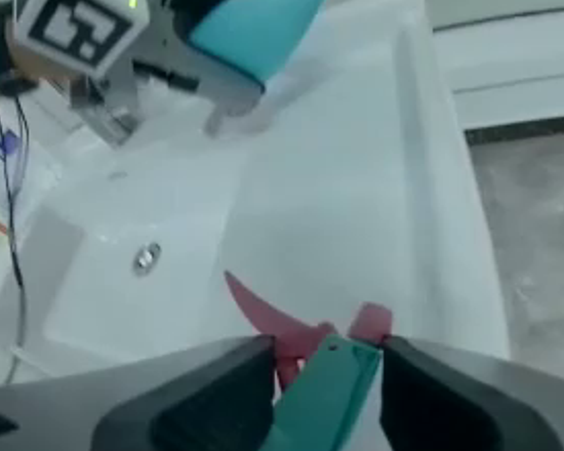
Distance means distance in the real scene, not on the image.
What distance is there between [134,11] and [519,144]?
122.4 cm

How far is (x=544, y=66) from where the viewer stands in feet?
2.197

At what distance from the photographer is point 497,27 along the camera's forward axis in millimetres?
761

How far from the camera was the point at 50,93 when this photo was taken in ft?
5.479

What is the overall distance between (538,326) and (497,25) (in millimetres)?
1010

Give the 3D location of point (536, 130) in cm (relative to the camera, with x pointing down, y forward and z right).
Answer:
(-32.5, 84.6, 90.6)

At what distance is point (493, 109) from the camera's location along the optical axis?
84.1cm

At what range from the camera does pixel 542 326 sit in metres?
0.723

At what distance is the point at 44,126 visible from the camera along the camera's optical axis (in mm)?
1850

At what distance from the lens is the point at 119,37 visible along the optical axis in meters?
0.164

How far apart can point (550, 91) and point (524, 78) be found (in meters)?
0.111

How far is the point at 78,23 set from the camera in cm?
14.6

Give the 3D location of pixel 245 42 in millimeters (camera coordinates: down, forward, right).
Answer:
(-153, 233, -35)

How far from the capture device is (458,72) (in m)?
0.799

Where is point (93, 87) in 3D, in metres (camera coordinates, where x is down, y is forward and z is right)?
(-0.116, 0.237, -0.169)
